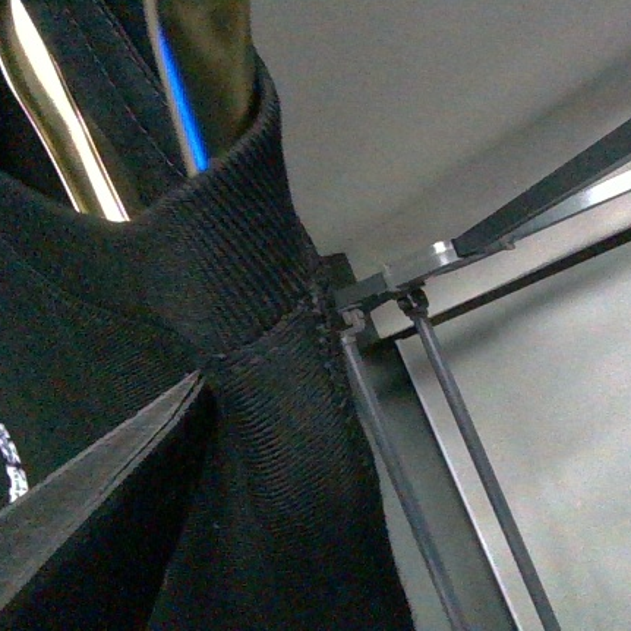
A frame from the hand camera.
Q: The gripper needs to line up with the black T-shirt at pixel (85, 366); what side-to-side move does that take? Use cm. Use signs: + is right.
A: -7.4
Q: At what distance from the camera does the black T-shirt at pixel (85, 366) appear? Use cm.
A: 12.1
